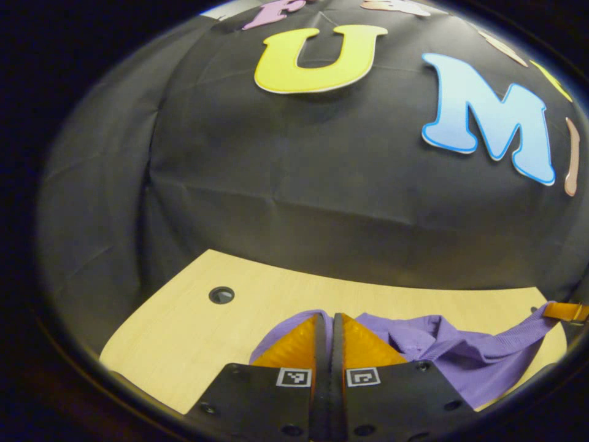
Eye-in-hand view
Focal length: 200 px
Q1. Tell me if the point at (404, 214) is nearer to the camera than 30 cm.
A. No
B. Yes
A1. A

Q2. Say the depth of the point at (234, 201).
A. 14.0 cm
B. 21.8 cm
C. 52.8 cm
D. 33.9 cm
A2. C

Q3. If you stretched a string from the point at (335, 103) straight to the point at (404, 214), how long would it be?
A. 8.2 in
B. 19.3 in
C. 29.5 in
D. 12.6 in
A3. D

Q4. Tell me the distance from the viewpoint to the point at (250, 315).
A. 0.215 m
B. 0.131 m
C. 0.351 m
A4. C

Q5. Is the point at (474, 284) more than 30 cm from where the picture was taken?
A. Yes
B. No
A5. A

